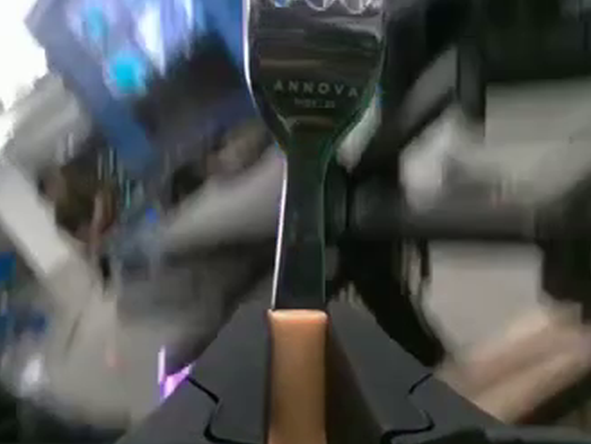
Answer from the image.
Question: Can you estimate how far the tan-handled fork @ <308, 105> is from the spot at <103, 78>? [inches] Roughly is fine. Reply in plain English.
Answer: My estimate is 44 inches.

Question: From this vantage point, how far off is the tan-handled fork @ <308, 105>? [inches] Roughly is fine. Reply in plain English.
Answer: It's about 4 inches away.

Question: distance from camera to the spot at <142, 308>? [inches] Roughly is fine. Reply in plain English.
Answer: Depth: 41 inches.

Question: What is the direct line distance between the spot at <194, 398> and the spot at <354, 8>? [inches] Roughly is fine. Reply in plain English.
Answer: Close to 3 inches.

Question: Need to know if the spot at <354, 8> is further from the camera than the spot at <45, 144>. Write 1 for yes and 0 for no.
Answer: 0

Question: Which one is farther, camera-wise: the spot at <439, 204> or the spot at <194, 398>? Reply in plain English.
Answer: The spot at <439, 204> lies farther out.

